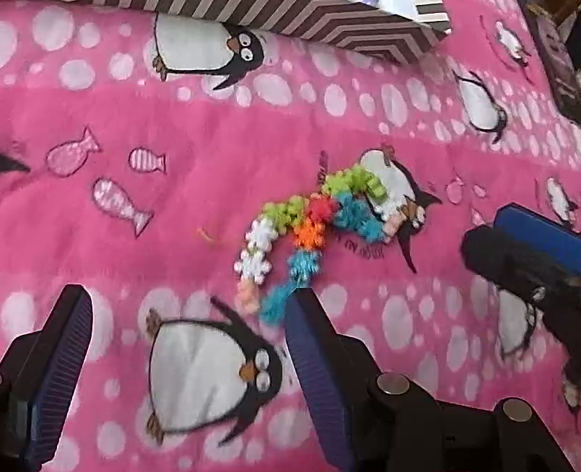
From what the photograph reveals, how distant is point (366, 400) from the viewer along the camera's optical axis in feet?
0.271

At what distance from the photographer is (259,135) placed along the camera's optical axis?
179mm

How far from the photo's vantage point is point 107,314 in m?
0.136

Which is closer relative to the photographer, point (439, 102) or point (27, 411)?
point (27, 411)

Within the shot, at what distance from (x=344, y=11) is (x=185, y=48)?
7.4 cm

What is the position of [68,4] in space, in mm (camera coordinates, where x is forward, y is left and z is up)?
(148, 88, 96)

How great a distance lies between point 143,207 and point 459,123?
193 mm

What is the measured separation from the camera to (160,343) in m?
0.143

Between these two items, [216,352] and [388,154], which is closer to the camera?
[216,352]

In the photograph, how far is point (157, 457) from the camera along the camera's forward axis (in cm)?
13.4

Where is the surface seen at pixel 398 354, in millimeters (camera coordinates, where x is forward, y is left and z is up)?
(191, -50, -53)

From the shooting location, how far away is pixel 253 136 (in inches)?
6.99

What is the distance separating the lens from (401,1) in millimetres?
234

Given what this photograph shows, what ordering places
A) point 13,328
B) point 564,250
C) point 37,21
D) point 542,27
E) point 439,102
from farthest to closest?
point 542,27, point 439,102, point 564,250, point 37,21, point 13,328

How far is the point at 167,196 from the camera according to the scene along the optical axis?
0.155 m

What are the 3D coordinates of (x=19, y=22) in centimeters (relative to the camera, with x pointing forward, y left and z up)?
(13.7, 10.4, 8.4)

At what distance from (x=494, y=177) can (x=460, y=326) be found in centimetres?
10.1

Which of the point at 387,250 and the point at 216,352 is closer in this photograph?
the point at 216,352

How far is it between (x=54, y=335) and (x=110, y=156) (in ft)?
0.260

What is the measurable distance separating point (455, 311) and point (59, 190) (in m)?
0.188

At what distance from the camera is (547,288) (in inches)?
5.49

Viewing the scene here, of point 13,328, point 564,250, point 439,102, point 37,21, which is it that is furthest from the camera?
point 439,102

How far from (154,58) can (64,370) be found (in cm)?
12.7
